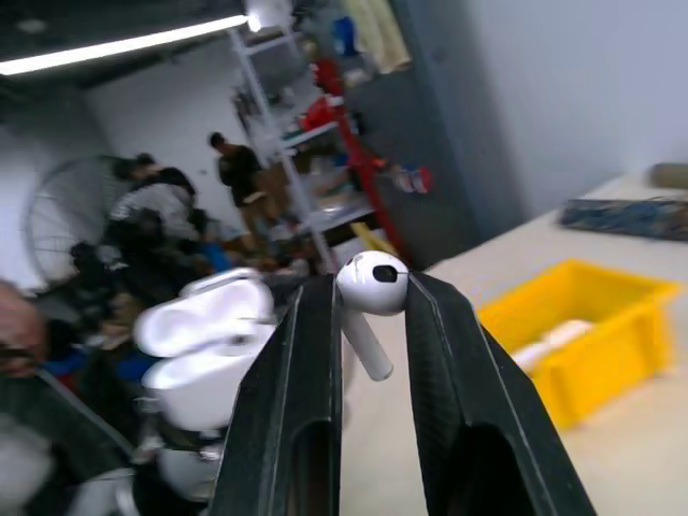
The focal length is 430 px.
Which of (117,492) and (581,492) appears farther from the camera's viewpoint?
(117,492)

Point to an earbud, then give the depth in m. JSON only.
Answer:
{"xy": [372, 287], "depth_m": 0.096}

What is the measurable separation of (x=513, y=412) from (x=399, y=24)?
1049 mm

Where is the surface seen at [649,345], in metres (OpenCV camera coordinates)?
(0.258, 0.076, 0.349)

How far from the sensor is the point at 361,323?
11.3cm

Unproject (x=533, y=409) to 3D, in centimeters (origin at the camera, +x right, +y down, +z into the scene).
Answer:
(2.8, 2.2, 6.1)

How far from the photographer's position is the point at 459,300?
0.08 m

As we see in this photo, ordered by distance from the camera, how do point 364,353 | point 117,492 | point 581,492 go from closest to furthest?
point 581,492, point 364,353, point 117,492

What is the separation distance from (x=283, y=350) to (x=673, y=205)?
69.5cm

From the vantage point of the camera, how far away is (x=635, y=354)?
0.35 metres

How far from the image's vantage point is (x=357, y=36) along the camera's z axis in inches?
40.54

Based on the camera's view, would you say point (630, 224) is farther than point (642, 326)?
Yes

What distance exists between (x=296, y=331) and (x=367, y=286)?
0.03m

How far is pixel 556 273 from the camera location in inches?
17.29

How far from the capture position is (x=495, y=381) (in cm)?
6.4

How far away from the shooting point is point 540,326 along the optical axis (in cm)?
44.1

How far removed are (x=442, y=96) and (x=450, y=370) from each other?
1.00 meters

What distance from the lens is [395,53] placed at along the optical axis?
957mm
